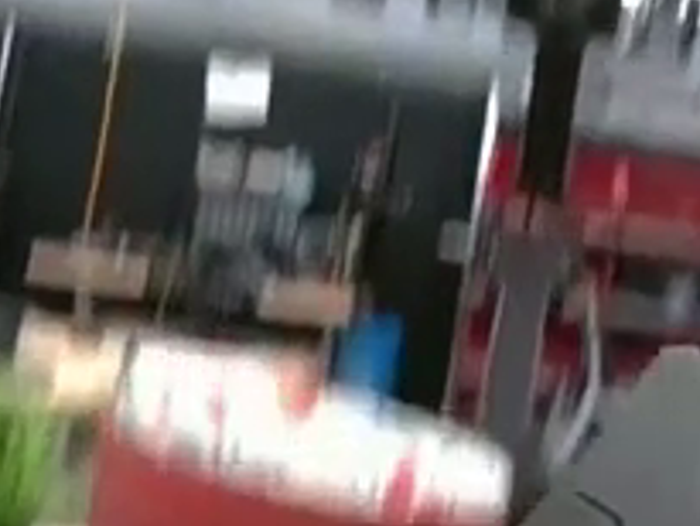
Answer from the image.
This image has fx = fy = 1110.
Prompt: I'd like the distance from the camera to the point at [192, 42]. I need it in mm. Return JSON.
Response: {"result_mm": 4084}

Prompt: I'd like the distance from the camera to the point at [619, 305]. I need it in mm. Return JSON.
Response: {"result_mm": 3599}

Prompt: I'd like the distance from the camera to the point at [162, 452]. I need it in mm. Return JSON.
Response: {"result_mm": 285}

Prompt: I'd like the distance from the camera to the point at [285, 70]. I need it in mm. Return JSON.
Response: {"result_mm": 4014}

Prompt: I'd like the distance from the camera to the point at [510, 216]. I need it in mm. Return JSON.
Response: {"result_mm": 974}

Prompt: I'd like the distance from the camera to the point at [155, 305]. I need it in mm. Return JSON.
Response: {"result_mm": 3974}

